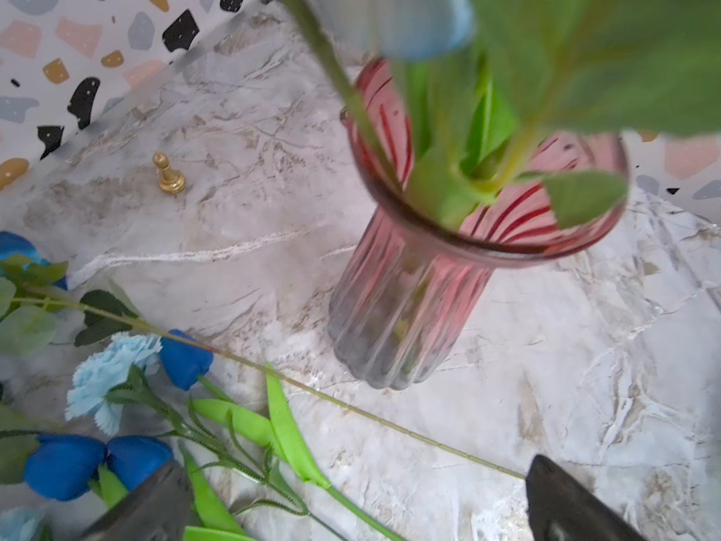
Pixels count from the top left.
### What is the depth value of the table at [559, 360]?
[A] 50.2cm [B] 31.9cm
[B] 31.9cm

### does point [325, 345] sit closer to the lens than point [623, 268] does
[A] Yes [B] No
[A] Yes

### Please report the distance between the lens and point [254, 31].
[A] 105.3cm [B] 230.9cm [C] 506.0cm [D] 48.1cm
[D] 48.1cm

